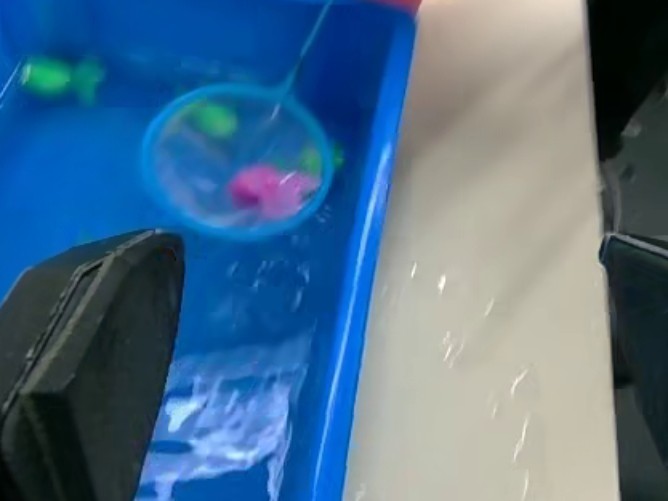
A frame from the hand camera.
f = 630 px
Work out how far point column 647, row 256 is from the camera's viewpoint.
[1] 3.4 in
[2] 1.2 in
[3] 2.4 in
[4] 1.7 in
[1]

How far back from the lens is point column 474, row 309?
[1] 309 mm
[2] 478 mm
[1]

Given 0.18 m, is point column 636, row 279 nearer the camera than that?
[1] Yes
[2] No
[1]

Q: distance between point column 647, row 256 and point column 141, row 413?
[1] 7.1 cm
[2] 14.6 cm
[1]

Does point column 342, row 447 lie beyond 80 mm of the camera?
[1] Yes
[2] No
[1]

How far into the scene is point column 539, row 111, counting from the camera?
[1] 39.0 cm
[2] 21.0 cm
[1]

